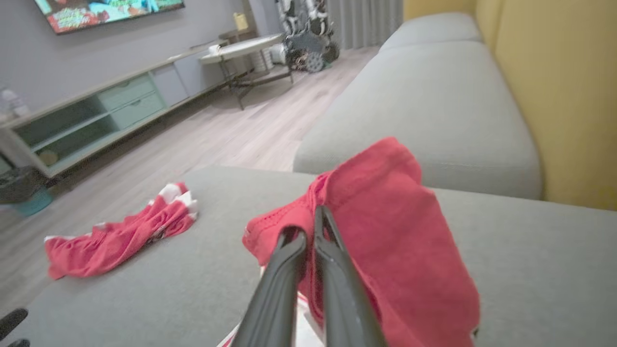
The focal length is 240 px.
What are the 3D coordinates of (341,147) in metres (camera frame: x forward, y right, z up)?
(0.604, 0.081, 0.116)

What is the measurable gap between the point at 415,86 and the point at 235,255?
0.735m

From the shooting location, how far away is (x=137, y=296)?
337 millimetres

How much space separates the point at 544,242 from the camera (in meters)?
0.273

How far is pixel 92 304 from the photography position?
0.347 m

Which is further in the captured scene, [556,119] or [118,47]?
[118,47]

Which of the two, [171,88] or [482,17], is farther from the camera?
[171,88]

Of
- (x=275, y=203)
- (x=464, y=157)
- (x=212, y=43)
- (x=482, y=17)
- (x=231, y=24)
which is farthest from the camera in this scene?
(x=231, y=24)

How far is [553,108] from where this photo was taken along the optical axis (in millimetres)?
465

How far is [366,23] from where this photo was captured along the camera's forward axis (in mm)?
2997

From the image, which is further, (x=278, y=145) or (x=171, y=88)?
(x=171, y=88)

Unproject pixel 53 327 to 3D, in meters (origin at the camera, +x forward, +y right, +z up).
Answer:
(0.337, -0.387, -0.205)

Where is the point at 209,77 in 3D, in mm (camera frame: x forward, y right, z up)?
(2373, -994, 1161)

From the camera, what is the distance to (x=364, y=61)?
257.9 cm

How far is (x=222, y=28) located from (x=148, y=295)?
3327 mm

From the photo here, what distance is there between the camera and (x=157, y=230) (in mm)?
409

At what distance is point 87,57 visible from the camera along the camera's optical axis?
175.3 cm

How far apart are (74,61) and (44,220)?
47.56 inches

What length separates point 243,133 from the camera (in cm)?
169.8

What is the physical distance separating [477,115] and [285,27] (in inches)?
128.92

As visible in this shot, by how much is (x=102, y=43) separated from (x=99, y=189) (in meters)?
1.250

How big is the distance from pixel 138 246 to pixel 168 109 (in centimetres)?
208.7

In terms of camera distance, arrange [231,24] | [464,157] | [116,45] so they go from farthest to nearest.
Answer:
[231,24], [116,45], [464,157]
